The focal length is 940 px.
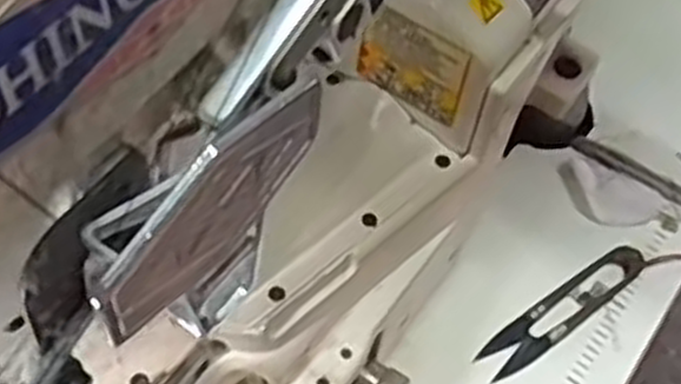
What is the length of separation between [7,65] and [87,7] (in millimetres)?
16

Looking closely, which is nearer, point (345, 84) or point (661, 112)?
point (345, 84)

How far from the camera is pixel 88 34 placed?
15.2 cm

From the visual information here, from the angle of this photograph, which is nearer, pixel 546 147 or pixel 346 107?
pixel 346 107

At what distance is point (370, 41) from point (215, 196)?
19.5cm

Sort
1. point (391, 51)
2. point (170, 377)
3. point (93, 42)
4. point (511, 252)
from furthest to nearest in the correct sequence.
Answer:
point (511, 252) → point (391, 51) → point (170, 377) → point (93, 42)

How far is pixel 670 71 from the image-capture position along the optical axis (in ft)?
2.01

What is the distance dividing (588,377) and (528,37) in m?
0.19

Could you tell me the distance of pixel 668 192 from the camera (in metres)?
0.51

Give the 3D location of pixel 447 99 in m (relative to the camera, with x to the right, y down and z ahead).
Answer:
(0.039, -0.034, 0.344)

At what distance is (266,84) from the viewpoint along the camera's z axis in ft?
0.62

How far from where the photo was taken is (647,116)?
631 mm

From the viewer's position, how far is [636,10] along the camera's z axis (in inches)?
23.68

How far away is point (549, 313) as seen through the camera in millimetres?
466

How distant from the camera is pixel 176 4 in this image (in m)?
0.17

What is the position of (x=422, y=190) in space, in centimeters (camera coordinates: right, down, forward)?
(3.1, -0.1, 35.7)

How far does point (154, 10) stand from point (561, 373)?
0.34m

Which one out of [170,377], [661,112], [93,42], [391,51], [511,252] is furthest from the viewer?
[661,112]

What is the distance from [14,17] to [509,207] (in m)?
0.39

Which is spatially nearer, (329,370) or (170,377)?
(170,377)

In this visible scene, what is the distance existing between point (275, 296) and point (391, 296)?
0.206 feet

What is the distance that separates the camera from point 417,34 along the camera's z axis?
1.077 feet

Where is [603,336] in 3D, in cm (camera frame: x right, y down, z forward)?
(13.0, 7.1, 46.4)
